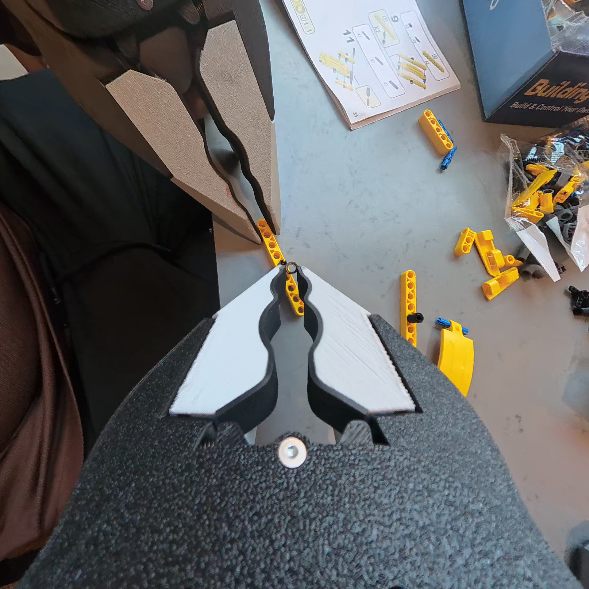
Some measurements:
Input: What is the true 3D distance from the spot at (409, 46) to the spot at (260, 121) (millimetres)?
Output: 205 millimetres.
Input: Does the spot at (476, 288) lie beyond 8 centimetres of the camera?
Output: Yes.
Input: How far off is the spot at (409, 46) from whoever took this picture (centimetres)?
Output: 22.5 centimetres.
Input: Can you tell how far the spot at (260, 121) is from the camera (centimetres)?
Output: 13.1 centimetres.
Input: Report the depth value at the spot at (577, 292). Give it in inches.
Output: 8.2 inches.
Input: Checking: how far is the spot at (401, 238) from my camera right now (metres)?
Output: 0.195 metres.
